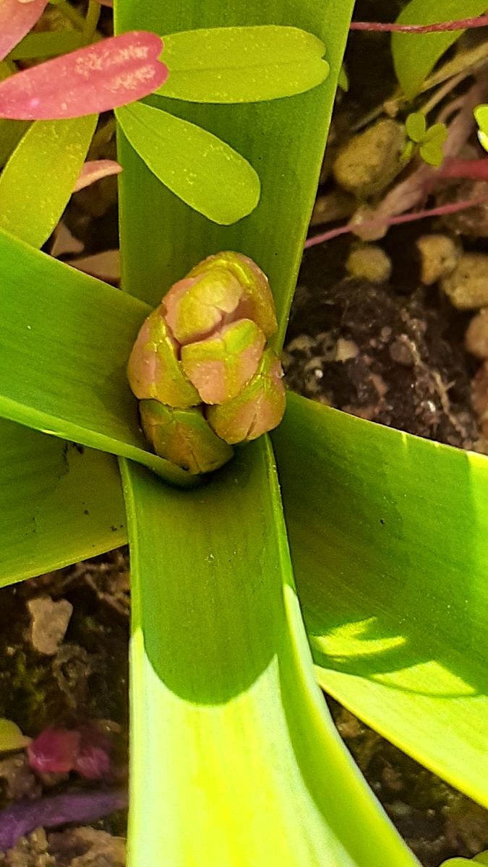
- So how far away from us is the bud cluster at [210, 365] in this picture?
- approximately 164 millimetres
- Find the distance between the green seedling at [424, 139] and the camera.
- approximately 215 millimetres
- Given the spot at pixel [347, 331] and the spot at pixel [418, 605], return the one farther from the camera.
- the spot at pixel [347, 331]
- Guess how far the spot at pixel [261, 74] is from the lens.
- approximately 164 millimetres
